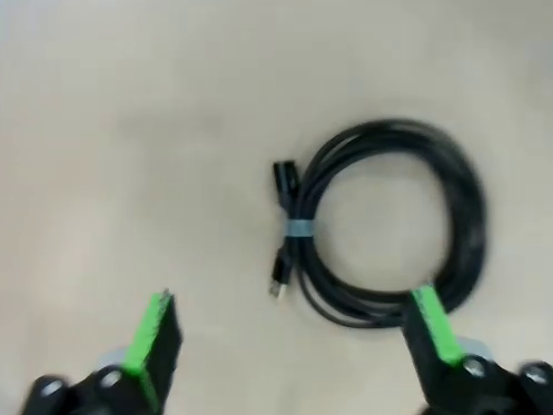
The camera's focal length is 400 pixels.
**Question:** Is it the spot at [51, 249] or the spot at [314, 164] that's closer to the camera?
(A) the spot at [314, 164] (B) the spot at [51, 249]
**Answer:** A

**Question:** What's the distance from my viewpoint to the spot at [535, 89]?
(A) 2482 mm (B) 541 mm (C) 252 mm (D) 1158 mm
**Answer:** C

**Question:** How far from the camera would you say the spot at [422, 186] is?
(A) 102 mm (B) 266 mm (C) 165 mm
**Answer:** B

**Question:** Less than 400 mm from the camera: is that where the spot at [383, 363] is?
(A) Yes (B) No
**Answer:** A

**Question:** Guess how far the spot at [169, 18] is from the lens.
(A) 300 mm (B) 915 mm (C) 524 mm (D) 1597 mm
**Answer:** A

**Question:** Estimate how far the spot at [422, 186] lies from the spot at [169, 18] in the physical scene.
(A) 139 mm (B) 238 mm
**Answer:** B

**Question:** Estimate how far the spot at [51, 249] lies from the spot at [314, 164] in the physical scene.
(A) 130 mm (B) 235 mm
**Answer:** B

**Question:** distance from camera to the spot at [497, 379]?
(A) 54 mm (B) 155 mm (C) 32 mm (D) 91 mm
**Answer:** D

